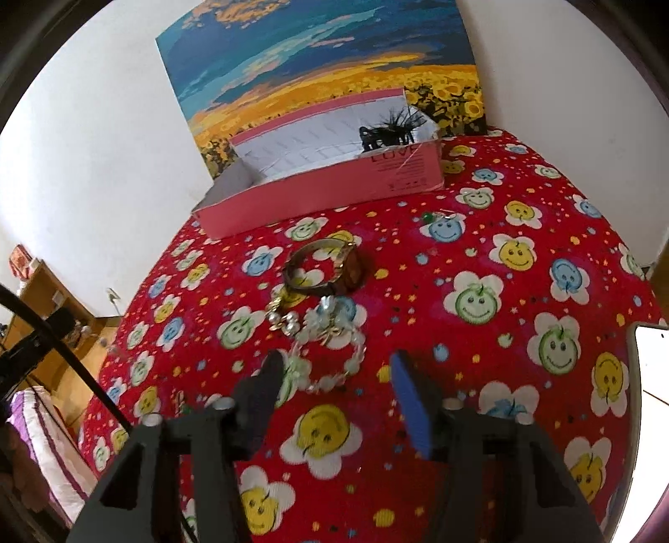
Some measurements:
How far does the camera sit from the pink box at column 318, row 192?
0.229 metres

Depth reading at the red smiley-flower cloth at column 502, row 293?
0.131 metres

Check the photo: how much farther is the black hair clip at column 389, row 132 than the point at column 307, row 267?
0.050 metres

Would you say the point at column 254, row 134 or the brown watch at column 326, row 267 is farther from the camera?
the point at column 254, row 134

